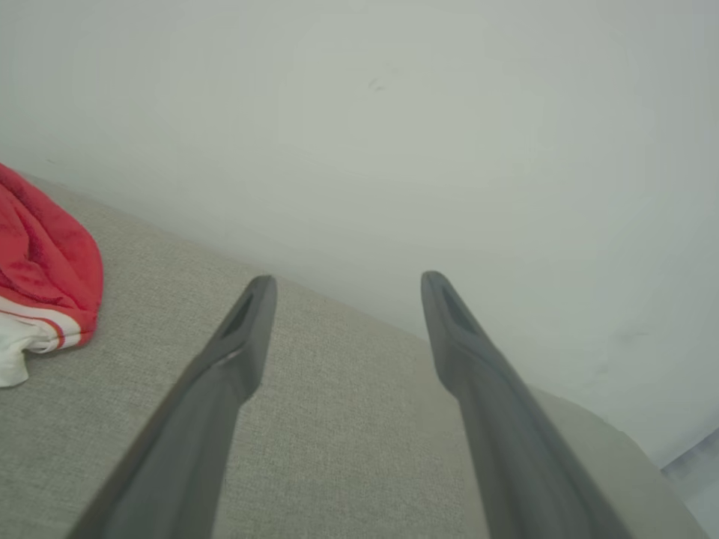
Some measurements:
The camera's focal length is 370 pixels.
viewer distance to the point at (x=88, y=179): 0.55 meters
depth to the point at (x=240, y=224): 0.60 meters
the point at (x=558, y=278) depth estimate: 0.68 meters
nearer item, the point at (x=302, y=200) vs the point at (x=315, y=501): The point at (x=315, y=501)
the point at (x=678, y=169) depth: 0.59 meters
the point at (x=296, y=402) z-depth: 0.30 meters
